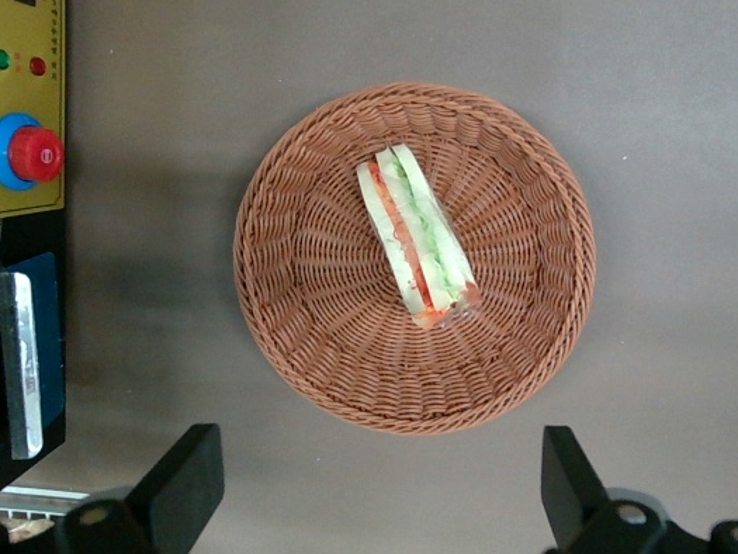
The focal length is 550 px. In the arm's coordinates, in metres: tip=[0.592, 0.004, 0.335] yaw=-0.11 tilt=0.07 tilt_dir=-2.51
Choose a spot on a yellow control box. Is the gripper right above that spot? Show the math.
Yellow control box: pixel (17, 69)
Going straight down, the gripper lands at: (425, 260)
Error right in the picture: about -0.301 m
Error up in the picture: about 0.141 m
Picture right, in the arm's axes = (cos(yaw), sin(yaw)) = (cos(-0.11), sin(-0.11)) = (0.994, -0.110)
Picture up, in the arm's axes = (-sin(yaw), cos(yaw)) = (0.110, 0.994)
Move = error right * picture right + error up * picture up = -0.301 * (0.994, -0.110) + 0.141 * (0.110, 0.994) = (-0.284, 0.173) m
New position = tip + move = (0.592, 0.004) + (-0.284, 0.173) = (0.308, 0.177) m
Distance to move = sqrt((-0.284)^2 + 0.173^2) = 0.333 m
Lined up (within 0.02 m)? 0.333 >= 0.02, so no
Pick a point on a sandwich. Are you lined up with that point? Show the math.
Sandwich: pixel (416, 238)
Going straight down, the gripper lands at: (425, 260)
Error right in the picture: about -0.007 m
Error up in the picture: about 0.014 m
Picture right, in the arm's axes = (cos(yaw), sin(yaw)) = (cos(-0.11), sin(-0.11)) = (0.994, -0.110)
Picture up, in the arm's axes = (-sin(yaw), cos(yaw)) = (0.110, 0.994)
Move = error right * picture right + error up * picture up = -0.007 * (0.994, -0.110) + 0.014 * (0.110, 0.994) = (-0.005, 0.015) m
New position = tip + move = (0.592, 0.004) + (-0.005, 0.015) = (0.587, 0.019) m
Distance to move = sqrt((-0.005)^2 + 0.015^2) = 0.016 m
Lined up (within 0.02 m)? 0.016 < 0.02, so yes
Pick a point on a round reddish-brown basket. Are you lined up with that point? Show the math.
Round reddish-brown basket: pixel (297, 321)
Going straight down, the gripper lands at: (425, 260)
Error right in the picture: about -0.118 m
Error up in the picture: about -0.070 m
Picture right, in the arm's axes = (cos(yaw), sin(yaw)) = (cos(-0.11), sin(-0.11)) = (0.994, -0.110)
Picture up, in the arm's axes = (-sin(yaw), cos(yaw)) = (0.110, 0.994)
Move = error right * picture right + error up * picture up = -0.118 * (0.994, -0.110) + (-0.070) * (0.110, 0.994) = (-0.125, -0.057) m
New position = tip + move = (0.592, 0.004) + (-0.125, -0.057) = (0.467, -0.053) m
Distance to move = sqrt((-0.125)^2 + (-0.057)^2) = 0.137 m
Lined up (within 0.02 m)? 0.137 >= 0.02, so no
